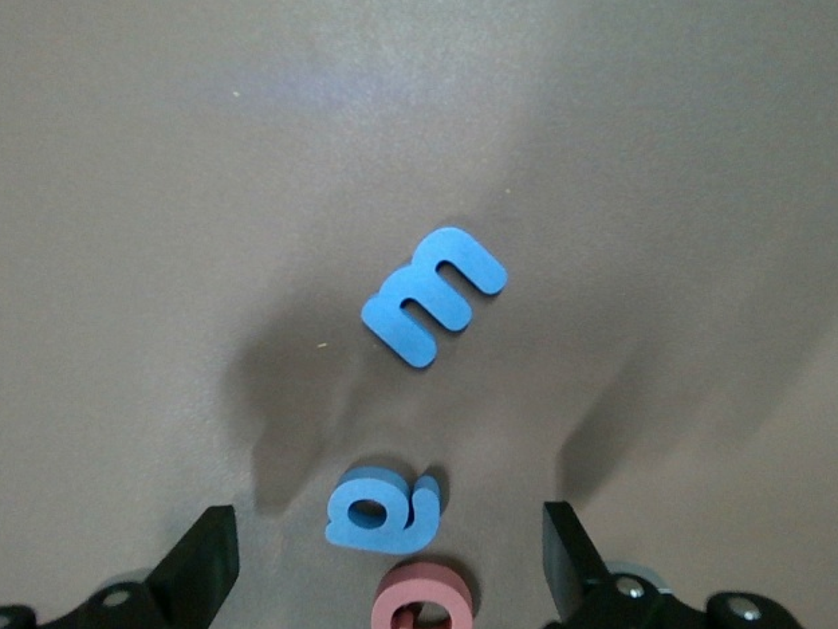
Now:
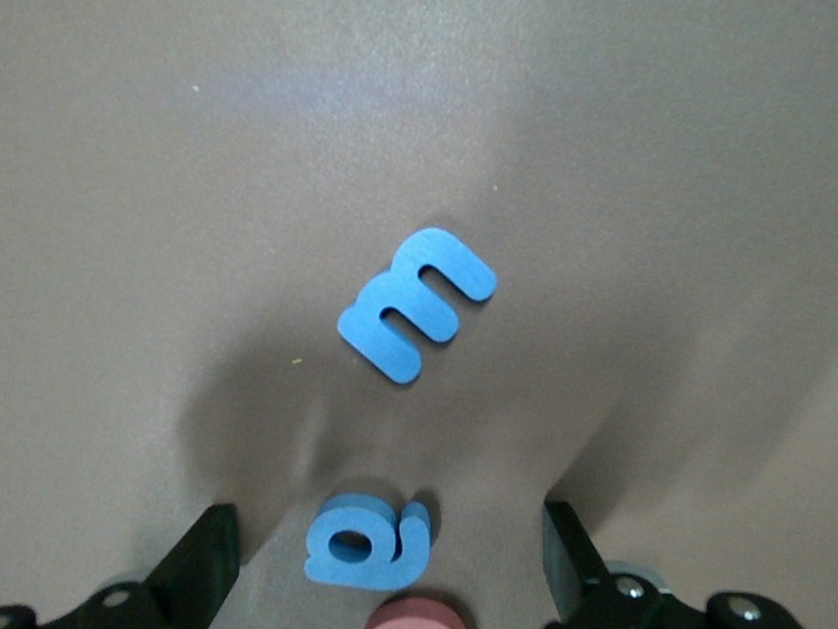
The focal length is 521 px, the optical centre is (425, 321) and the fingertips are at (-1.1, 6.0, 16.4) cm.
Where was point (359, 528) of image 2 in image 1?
[375, 497]
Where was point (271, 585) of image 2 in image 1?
[293, 548]
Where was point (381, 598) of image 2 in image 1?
[394, 561]
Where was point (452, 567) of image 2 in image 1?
[459, 535]
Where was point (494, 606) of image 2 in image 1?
[495, 572]
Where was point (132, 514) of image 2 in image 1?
[166, 482]
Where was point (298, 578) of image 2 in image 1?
[318, 542]
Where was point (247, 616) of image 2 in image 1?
[270, 575]
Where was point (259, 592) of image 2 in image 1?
[282, 554]
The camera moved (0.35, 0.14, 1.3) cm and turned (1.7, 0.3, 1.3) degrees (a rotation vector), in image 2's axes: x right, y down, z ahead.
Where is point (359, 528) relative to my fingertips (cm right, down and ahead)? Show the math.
In image 1: (375, 497)
Lens distortion: small
Without the rotation = (375, 497) rotated by (-1.7, -0.3, -1.3) degrees = (376, 516)
Disparity in x = 376 − 359 = 17 px
Pixels from centre = 376 − 425 = -49 px
Depth = (focal length × move right − pixels from centre × move ahead) / disparity = (521 × 0.35 − (-49) × 1.3) / 17 = (182.35 − (-63.7)) / 17 = 246.05 / 17 = 14.5 cm
Right of the camera = (x − centre x) × depth / focal length = (359 − 425) × 14.5 / 521 = -1.8 cm
Down from the camera = (y − centre y) × depth / focal length = (528 − 321) × 14.5 / 521 = 5.8 cm
From the fingertips = (right, down, depth) − fingertips = (-1.8, 5.8, 14.5) − (-1.1, 6.0, 16.4) = (-0.7, -0.2, -1.9) cm
Between the fingers? yes
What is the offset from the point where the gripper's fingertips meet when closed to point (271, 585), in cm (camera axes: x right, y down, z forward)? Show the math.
In image 1: (293, 548)
Lens distortion: small
Without the rotation = (293, 548) rotated by (-1.7, -0.3, -1.3) degrees = (294, 570)
Disparity in x = 294 − 271 = 23 px
Pixels from centre = 294 − 425 = -131 px
Depth = (focal length × move right − pixels from centre × move ahead) / disparity = (521 × 0.35 − (-131) × 1.3) / 23 = (182.35 − (-170.3)) / 23 = 352.65 / 23 = 15.3 cm
Right of the camera = (x − centre x) × depth / focal length = (271 − 425) × 15.3 / 521 = -4.5 cm
Down from the camera = (y − centre y) × depth / focal length = (585 − 321) × 15.3 / 521 = 7.8 cm
From the fingertips = (right, down, depth) − fingertips = (-4.5, 7.8, 15.3) − (-1.1, 6.0, 16.4) = (-3.4, 1.8, -1.1) cm
Between the fingers? maybe
